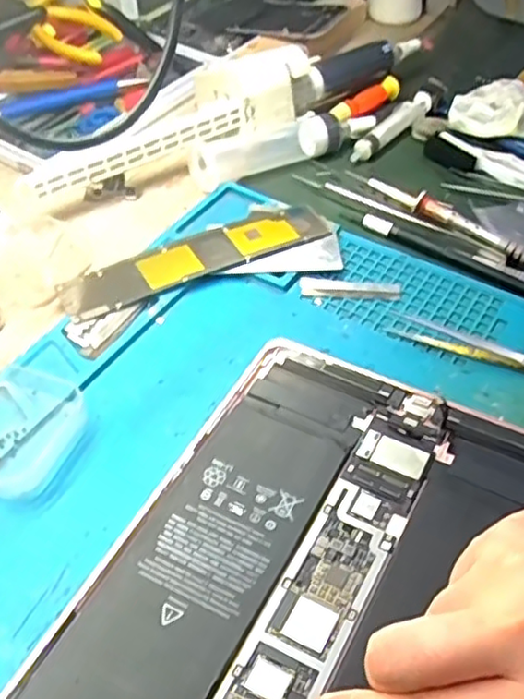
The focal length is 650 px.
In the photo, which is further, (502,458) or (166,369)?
(166,369)

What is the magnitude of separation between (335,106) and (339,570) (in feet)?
1.236

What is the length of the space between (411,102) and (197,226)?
0.211 meters

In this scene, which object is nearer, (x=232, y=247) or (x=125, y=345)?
(x=125, y=345)

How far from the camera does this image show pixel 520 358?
341 millimetres

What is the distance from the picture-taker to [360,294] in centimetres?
38.7

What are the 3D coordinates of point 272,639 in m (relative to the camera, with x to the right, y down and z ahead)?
(0.004, 0.114, 0.242)

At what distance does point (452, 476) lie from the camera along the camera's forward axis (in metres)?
0.296

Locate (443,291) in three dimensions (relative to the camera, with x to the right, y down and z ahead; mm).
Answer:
(107, -32, 390)

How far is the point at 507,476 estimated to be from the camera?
0.298 meters

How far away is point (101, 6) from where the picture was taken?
0.595 meters

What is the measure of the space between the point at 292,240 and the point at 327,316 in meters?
0.061

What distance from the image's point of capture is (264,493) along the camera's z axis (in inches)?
11.38

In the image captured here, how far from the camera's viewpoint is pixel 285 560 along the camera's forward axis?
0.267 meters

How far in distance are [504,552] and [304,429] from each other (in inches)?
5.31

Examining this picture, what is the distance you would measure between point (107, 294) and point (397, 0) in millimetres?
453

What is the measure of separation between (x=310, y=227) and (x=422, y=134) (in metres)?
0.145

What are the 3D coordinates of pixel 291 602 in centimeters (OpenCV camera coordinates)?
(1.2, 10.3, 25.3)

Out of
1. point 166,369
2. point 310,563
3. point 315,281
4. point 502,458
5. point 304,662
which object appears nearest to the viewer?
point 304,662

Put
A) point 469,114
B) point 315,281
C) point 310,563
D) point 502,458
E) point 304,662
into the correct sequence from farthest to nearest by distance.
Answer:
point 469,114 > point 315,281 > point 502,458 > point 310,563 > point 304,662

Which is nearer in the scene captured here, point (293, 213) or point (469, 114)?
point (293, 213)

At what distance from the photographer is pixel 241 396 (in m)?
0.330

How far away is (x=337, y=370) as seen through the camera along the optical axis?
33.8 cm
